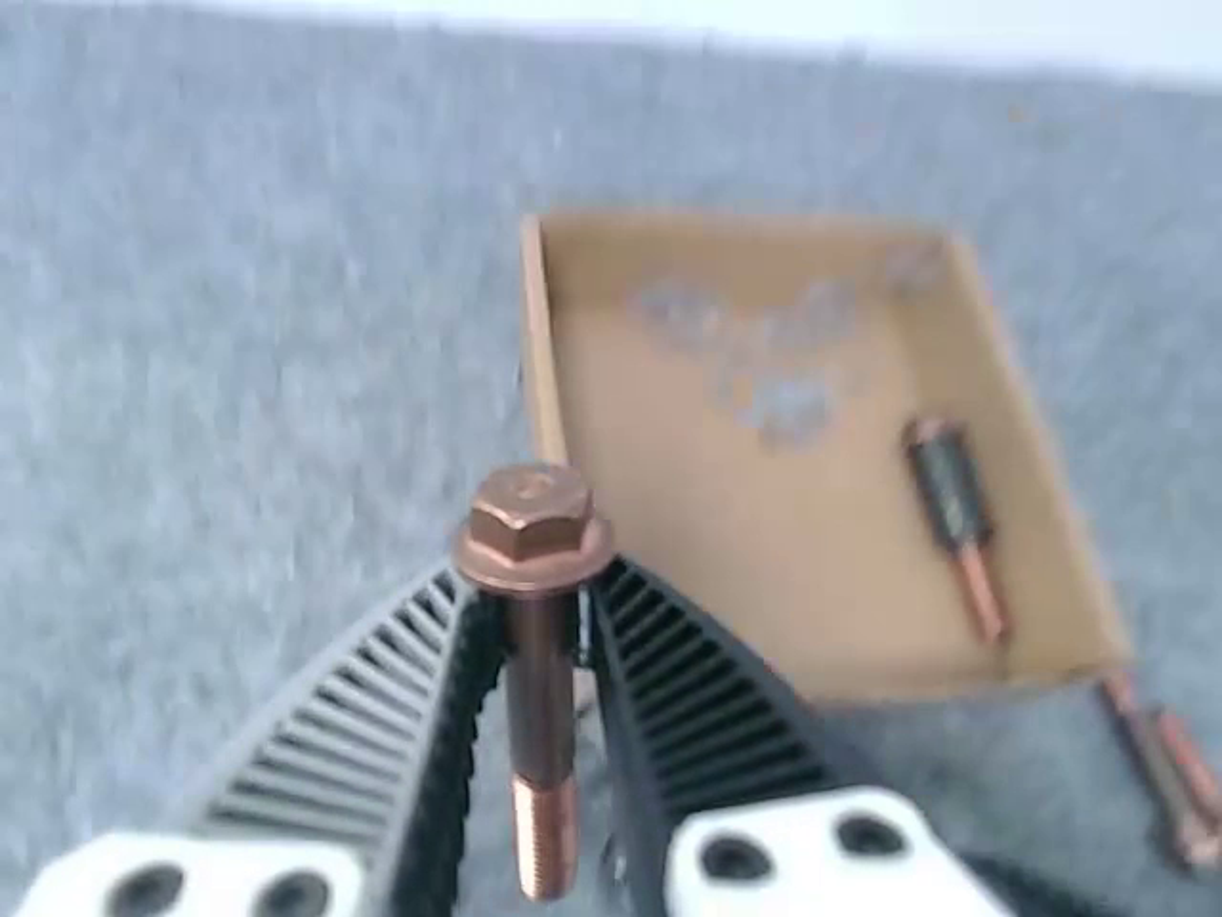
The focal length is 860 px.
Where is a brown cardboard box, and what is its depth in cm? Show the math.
Pixel: (774, 507)
Endpoints: (820, 218), (829, 697)
Span in the image = √((829 − 820)² + (697 − 218)²) = 479 px
Real span ≈ 15.4 cm
Depth = focal length × real span / span in the image = 860 × 15.4 / 479 = 27.6 cm
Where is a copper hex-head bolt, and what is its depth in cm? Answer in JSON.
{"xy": [531, 543], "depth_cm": 11.0}
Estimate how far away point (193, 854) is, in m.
0.07
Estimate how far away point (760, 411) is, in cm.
29.3
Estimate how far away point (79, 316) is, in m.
0.28
